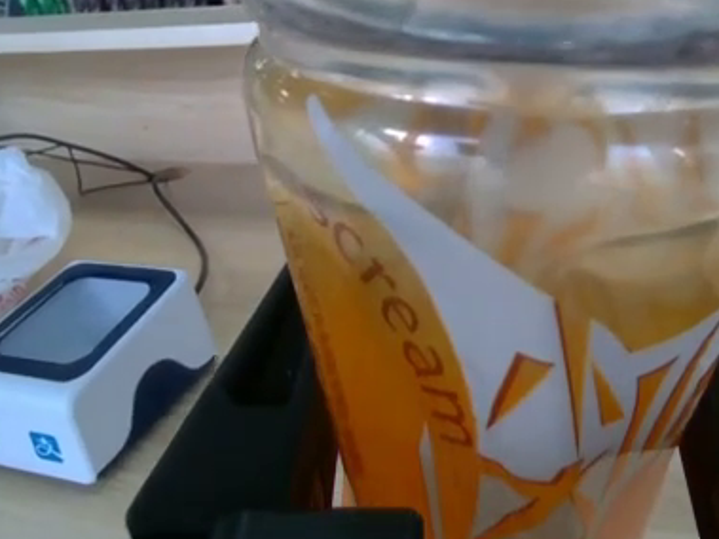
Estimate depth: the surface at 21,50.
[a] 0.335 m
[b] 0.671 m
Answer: [b] 0.671 m
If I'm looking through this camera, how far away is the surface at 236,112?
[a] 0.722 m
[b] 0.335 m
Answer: [a] 0.722 m
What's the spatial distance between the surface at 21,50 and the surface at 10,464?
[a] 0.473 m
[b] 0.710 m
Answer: [a] 0.473 m
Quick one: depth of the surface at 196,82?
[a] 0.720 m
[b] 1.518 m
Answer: [a] 0.720 m
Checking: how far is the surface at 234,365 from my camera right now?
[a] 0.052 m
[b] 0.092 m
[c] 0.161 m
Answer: [b] 0.092 m
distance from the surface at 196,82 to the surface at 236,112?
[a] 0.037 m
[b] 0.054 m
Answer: [b] 0.054 m
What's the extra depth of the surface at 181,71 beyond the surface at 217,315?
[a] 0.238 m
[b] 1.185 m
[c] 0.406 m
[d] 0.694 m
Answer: [a] 0.238 m
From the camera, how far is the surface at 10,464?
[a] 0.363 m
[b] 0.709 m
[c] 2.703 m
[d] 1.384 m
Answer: [a] 0.363 m
